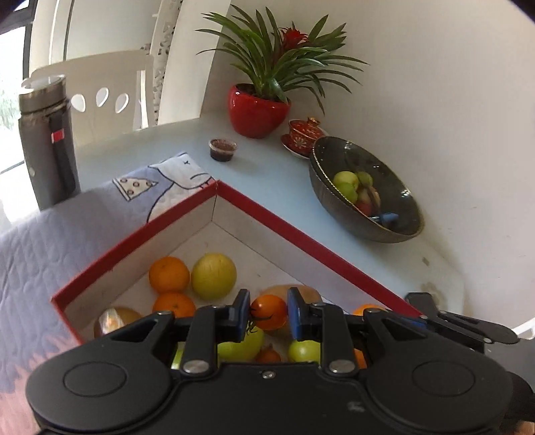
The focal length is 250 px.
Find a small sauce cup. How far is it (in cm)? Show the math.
Pixel: (222, 150)
Edge pixels: (208, 145), (233, 155)
Size in pixels = √((233 - 208)² + (155 - 145)²) = 27 px
Physical size ≈ 5.2 cm
Depth = focal length · physical size / size in pixels = 250 · 5.2 / 27 = 48.1 cm
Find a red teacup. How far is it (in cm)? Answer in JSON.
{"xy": [303, 136], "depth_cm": 52.9}
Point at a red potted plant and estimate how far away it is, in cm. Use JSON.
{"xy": [259, 110], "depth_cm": 51.4}
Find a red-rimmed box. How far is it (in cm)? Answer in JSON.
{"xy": [294, 234], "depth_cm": 26.4}
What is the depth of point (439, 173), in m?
0.460
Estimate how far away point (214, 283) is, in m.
0.223
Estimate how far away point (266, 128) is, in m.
0.565
